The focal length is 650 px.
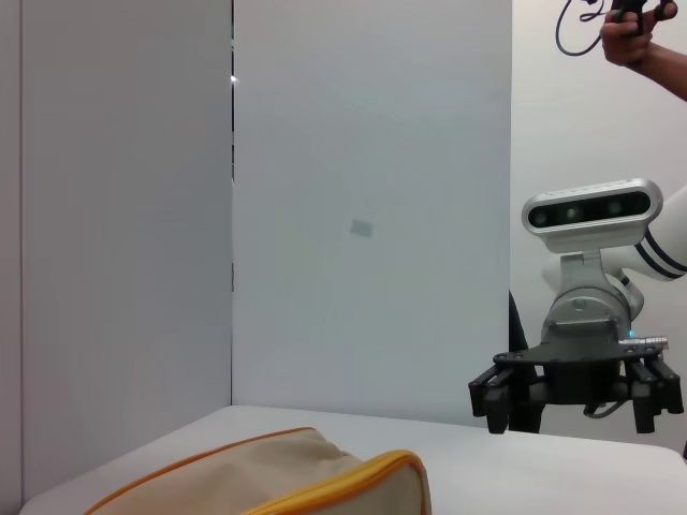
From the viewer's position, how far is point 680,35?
5.321ft

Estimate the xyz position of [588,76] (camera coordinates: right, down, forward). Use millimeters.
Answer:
(680, -497, 1780)

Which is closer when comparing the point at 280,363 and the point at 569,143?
the point at 280,363

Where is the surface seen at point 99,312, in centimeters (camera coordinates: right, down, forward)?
(-25.5, 5.6, 70.7)

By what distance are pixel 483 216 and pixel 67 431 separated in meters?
0.571

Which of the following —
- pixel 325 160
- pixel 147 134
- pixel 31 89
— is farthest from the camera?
pixel 325 160

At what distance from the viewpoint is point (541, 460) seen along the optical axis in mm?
739

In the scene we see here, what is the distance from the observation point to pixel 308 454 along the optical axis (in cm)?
35.9

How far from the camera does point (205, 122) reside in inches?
35.48

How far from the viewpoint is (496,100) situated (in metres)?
0.878

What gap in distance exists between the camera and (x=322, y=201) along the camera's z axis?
95.1 cm

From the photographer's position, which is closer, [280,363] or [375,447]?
[375,447]

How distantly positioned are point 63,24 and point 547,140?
145.6cm

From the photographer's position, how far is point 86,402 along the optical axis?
695 millimetres

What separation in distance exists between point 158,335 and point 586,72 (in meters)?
1.446

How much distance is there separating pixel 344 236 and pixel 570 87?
1.140 metres

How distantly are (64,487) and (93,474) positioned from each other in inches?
1.75

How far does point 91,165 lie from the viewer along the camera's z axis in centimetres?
68.4

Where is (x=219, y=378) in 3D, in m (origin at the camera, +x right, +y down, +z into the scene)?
(-0.174, 0.176, 0.975)

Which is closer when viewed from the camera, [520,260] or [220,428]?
[220,428]

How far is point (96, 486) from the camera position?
2.169 feet

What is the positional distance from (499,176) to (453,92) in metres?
0.131

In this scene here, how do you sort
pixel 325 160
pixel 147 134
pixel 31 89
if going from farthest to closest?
pixel 325 160
pixel 147 134
pixel 31 89
